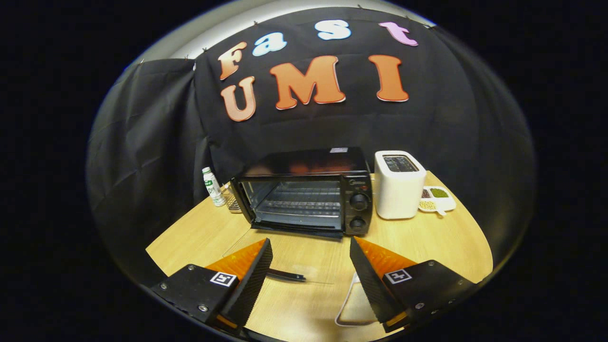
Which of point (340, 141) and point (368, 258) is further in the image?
point (340, 141)

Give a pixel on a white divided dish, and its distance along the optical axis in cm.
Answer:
[437, 199], 35.5 cm

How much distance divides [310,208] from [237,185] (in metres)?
0.208

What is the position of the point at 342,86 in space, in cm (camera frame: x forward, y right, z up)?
(57.1, 14.8, 46.3)

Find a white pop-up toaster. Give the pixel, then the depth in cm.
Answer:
[398,190], 32.0 cm

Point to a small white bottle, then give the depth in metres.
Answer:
[213, 186], 0.530 metres

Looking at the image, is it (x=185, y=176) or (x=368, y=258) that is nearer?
(x=368, y=258)

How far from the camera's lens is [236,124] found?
81.1cm

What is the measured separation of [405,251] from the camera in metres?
0.260

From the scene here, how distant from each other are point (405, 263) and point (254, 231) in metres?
0.414

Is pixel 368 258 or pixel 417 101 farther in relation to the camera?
pixel 417 101

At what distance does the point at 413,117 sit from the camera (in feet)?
1.758

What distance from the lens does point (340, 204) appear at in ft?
0.997

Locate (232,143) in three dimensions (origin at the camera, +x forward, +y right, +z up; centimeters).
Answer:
(87.9, -48.2, 24.4)

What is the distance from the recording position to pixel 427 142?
1.843 feet

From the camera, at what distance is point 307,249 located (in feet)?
1.077

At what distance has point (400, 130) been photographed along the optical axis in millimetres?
586

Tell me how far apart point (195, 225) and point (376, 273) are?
63.0cm

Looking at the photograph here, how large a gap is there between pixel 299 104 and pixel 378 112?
0.370m

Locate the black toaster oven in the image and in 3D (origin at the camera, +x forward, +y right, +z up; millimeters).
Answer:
(304, 194), at (486, -15, -64)

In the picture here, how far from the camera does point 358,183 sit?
272 millimetres
